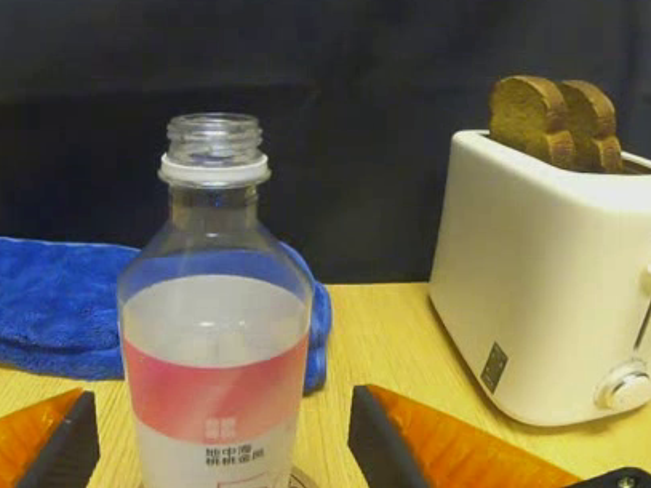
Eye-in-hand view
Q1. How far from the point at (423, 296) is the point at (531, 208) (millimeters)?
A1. 213 millimeters

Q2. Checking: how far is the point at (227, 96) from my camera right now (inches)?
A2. 15 inches

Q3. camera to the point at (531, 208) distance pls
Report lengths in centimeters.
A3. 26 centimeters

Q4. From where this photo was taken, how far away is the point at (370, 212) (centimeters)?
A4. 46 centimeters

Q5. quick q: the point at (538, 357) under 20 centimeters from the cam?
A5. no

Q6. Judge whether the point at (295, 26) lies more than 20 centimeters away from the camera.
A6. yes

